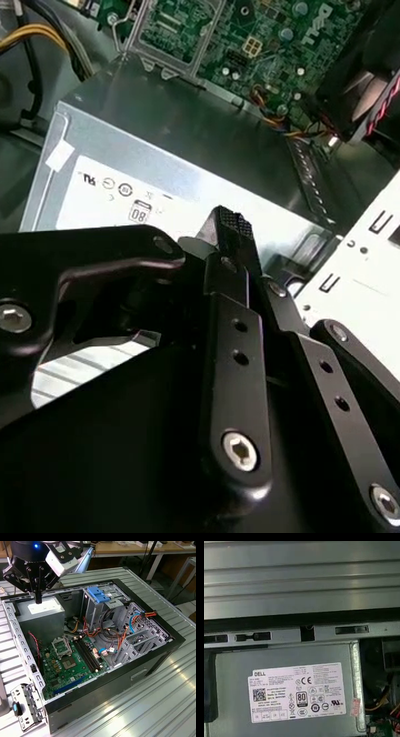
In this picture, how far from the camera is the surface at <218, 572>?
37.3 cm
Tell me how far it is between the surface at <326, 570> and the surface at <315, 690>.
23.4 cm
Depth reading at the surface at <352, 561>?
40.9 cm
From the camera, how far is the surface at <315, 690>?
21.6 cm
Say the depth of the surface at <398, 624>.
22.5 cm
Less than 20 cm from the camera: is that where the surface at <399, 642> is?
no
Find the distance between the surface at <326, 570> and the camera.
40.1 cm
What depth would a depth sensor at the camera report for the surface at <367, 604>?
40.5 cm
